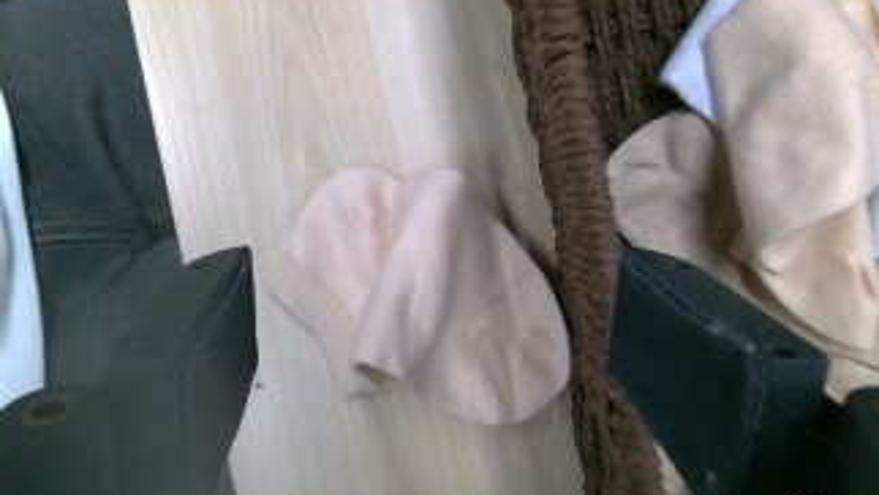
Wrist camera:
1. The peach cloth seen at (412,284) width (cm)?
9.7 centimeters
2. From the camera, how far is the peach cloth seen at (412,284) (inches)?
8.6 inches
